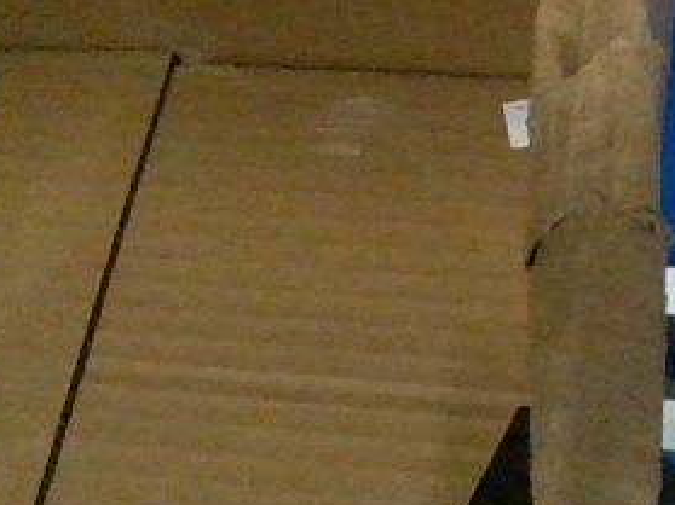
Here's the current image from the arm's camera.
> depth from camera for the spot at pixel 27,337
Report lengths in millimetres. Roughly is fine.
about 297 millimetres
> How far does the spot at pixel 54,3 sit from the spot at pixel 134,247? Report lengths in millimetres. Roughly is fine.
about 82 millimetres
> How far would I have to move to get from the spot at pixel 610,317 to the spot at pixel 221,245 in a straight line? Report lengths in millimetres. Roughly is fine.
about 237 millimetres
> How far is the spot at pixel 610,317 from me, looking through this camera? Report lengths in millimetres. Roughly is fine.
about 63 millimetres
